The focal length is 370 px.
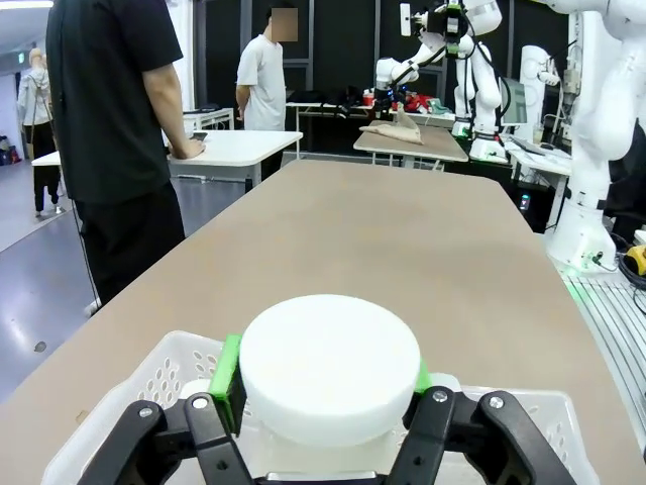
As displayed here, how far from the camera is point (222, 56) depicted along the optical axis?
499.6 cm

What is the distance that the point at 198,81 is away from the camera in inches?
207.03

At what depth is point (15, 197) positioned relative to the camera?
3518 millimetres

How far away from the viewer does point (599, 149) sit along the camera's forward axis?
62.8 centimetres

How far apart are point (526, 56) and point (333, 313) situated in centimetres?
433.0

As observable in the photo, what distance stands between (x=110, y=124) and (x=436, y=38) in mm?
813

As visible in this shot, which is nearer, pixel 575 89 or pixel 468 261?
pixel 468 261

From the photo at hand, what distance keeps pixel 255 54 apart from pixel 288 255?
2196mm

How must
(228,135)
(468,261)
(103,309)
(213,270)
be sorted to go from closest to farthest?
(103,309)
(213,270)
(468,261)
(228,135)

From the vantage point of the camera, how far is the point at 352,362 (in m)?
0.097

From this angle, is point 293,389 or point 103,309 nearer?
point 293,389

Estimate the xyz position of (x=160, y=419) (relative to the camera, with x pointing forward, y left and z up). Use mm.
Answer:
(87, 45, -47)

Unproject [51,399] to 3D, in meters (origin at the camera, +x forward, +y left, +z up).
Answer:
(0.250, 0.248, -0.138)

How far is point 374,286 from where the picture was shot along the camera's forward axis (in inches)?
17.79

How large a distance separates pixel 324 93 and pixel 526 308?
4.435 m

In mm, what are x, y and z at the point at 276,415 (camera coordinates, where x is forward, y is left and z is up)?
(86, 12, -42)

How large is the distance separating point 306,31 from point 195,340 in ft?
16.329

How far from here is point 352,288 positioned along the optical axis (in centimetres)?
44.7

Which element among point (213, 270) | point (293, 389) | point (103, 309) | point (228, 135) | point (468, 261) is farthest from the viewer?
point (228, 135)

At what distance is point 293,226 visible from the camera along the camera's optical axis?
61.4 cm

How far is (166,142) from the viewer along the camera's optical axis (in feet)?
3.722

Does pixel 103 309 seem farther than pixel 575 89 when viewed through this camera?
No

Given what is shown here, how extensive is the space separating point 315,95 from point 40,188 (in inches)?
132.14
